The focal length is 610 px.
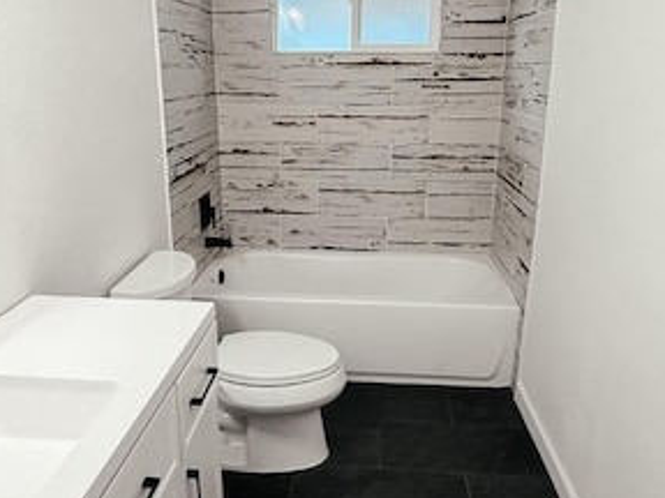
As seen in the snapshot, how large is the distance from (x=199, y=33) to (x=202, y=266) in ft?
3.79

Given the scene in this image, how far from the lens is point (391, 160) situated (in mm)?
3319

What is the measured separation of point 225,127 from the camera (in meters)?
3.33

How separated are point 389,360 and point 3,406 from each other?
1903mm

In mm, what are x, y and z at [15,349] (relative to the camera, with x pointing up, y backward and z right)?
(-211, -1274, -673)

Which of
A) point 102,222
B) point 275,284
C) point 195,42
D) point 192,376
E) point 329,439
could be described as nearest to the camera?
point 192,376

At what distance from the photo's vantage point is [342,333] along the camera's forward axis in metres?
2.81

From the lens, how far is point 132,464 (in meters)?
1.05

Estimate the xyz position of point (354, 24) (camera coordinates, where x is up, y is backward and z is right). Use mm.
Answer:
(1192, -3180, 109)

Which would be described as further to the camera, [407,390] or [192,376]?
[407,390]

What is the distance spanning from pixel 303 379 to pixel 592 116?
4.18 feet

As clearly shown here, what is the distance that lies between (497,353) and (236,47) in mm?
2049

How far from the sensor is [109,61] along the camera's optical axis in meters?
1.96

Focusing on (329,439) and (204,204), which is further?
(204,204)

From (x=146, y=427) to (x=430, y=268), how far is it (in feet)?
8.04

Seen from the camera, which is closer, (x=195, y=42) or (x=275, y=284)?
(x=195, y=42)

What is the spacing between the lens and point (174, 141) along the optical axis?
2.59 metres

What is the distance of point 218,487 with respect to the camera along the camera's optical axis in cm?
164

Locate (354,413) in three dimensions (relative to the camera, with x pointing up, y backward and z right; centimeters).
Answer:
(-70, -263, 9)

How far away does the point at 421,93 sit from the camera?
3206 millimetres

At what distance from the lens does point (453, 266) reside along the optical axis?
333 cm

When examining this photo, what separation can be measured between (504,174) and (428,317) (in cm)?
90

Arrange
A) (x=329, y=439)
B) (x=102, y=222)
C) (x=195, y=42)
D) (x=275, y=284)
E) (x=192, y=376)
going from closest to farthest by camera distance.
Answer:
(x=192, y=376) < (x=102, y=222) < (x=329, y=439) < (x=195, y=42) < (x=275, y=284)
